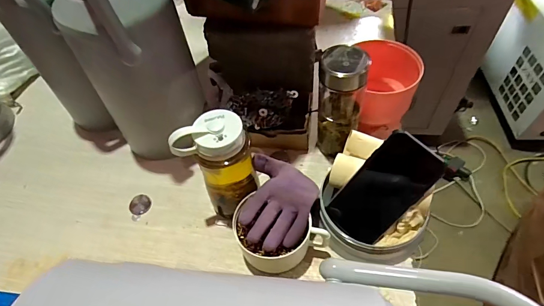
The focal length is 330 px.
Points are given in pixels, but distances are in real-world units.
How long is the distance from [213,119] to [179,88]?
0.504 feet

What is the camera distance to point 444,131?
1417mm

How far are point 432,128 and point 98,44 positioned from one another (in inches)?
49.00

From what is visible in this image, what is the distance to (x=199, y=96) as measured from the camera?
0.60m

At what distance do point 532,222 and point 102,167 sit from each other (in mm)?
1010

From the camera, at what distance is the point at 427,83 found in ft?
3.78

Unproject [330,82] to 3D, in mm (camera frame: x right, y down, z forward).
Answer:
(86, -104, 492)

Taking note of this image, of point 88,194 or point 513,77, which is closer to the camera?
point 88,194

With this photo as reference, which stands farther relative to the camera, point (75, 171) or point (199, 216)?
point (75, 171)

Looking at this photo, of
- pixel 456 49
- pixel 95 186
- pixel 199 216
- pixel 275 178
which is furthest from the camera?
pixel 456 49

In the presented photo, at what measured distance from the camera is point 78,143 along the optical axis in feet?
2.19

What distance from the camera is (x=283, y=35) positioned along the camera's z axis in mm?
557

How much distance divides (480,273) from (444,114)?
0.70 meters

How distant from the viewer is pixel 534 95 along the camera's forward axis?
1.26 m

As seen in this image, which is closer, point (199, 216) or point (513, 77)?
point (199, 216)

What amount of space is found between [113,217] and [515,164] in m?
1.46

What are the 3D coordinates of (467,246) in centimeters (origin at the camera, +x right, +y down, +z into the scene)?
(84.8, 40.5, 144.5)

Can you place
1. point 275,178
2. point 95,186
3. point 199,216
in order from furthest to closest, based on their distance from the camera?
point 95,186 > point 199,216 > point 275,178

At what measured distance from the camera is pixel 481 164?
1358 millimetres

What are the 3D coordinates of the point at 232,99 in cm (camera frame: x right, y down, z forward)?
(-7.0, -9.4, 59.3)

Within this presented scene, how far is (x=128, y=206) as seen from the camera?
0.59 m

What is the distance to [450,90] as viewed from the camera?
3.880 ft

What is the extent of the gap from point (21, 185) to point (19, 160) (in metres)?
0.06
